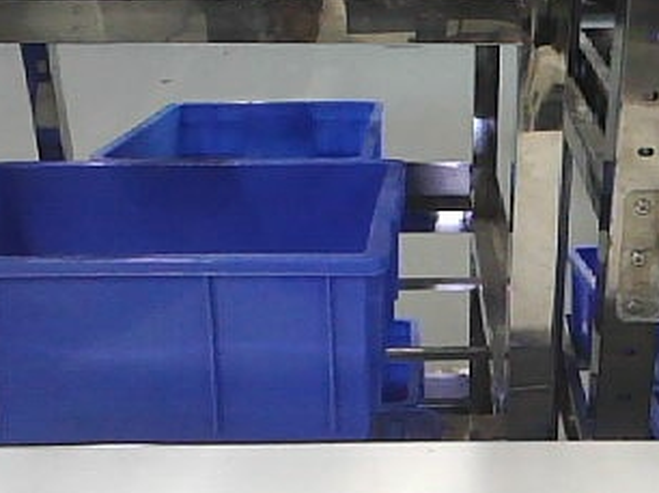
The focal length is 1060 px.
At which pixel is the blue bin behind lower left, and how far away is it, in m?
(237, 128), 1.616 m
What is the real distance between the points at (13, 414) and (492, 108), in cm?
94.8
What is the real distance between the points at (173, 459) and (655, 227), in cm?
42.9
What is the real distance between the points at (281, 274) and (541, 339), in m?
0.258
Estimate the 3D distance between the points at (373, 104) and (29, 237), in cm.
57.4
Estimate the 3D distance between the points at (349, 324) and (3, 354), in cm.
29.8
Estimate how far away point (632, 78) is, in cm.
83.4
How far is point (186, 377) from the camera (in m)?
0.902
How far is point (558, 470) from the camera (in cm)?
81.8
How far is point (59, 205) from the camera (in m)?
1.208
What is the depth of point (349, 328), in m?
0.890
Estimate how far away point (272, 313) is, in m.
0.890
